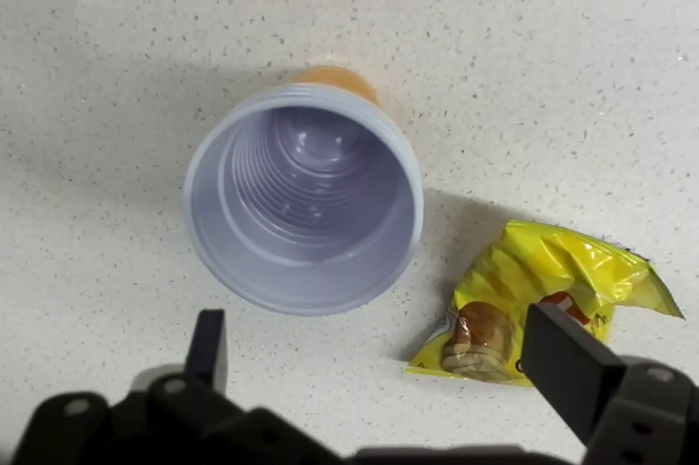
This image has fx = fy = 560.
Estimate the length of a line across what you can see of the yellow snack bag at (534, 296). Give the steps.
True span ≈ 13.8 cm
Opposite edges: (423, 347), (631, 253)
Apparent span = sqrt((631 - 423)^2 + (347 - 253)^2) = 228 px
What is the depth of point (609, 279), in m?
0.28
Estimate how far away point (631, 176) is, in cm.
30.7
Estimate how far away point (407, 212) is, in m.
0.22
